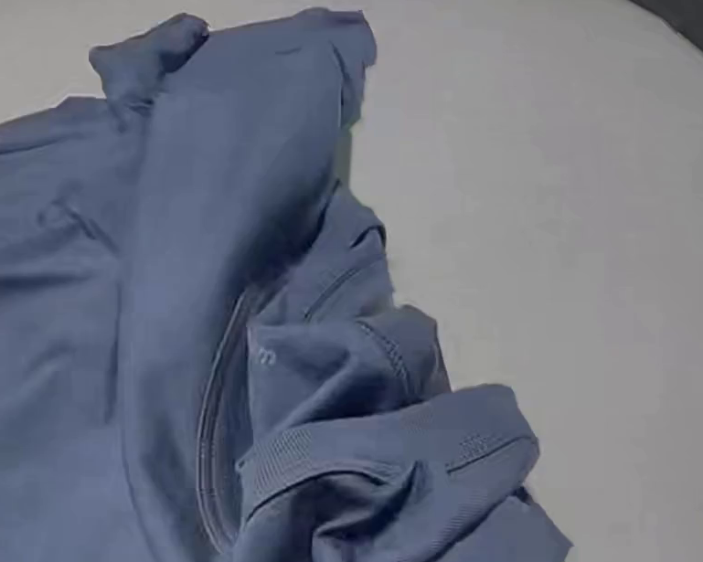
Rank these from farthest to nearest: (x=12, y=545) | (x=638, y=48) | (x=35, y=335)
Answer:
(x=638, y=48) > (x=35, y=335) > (x=12, y=545)

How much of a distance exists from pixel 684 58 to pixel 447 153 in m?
0.405

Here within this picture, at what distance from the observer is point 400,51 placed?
1.233ft

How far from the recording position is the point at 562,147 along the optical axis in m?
0.282

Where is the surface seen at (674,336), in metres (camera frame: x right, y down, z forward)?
(0.131, 0.018, 0.185)

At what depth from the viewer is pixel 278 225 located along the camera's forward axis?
0.202 m

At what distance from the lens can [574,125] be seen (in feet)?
0.994

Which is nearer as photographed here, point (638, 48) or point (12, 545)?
point (12, 545)

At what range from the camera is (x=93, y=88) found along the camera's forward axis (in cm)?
34.1

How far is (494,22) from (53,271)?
43.5 centimetres

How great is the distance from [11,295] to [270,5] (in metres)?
0.398

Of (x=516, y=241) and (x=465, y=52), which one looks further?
(x=465, y=52)

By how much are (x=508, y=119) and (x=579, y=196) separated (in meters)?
0.079

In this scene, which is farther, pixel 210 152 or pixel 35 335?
pixel 210 152

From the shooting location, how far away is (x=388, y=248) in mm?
214

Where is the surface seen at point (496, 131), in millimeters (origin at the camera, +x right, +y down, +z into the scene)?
(83, -89, 289)

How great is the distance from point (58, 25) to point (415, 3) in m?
0.397

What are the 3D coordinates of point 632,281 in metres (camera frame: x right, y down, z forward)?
(0.121, -0.003, 0.205)

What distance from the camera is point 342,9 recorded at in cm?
45.6

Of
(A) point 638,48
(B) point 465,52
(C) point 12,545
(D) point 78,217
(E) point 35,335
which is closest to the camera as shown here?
(C) point 12,545

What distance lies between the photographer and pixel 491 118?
0.301 metres

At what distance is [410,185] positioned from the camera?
24.5cm

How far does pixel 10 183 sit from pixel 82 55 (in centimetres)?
23.5
